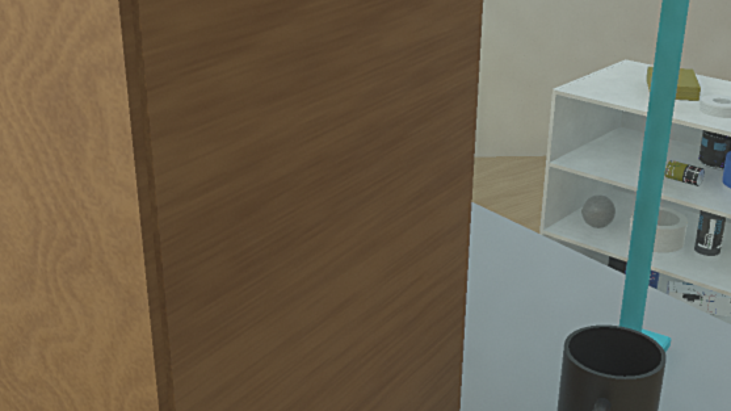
### The spot at (576, 352) vs the spot at (659, 226), which is nearer the lens?
the spot at (576, 352)

### Less than 800 mm between the lens and the spot at (260, 40)? (yes/no)
yes

### Does the spot at (290, 221) or the spot at (572, 134) sit farther from the camera?
the spot at (572, 134)

### Okay, the spot at (635, 292) versus the spot at (117, 37): which one's closer to the camera?
the spot at (117, 37)

### Distance, the spot at (576, 352) to the spot at (290, 221), in millimetres? No need to be exact.
320 mm

### Please estimate how far the spot at (572, 134) lies from the spot at (635, 292). Report lengths in millimetres. No need to be exact.
1127 mm

### How far are the spot at (659, 226) and the spot at (260, 40) from each other, in millimetres? No need to be exact.
1508 mm

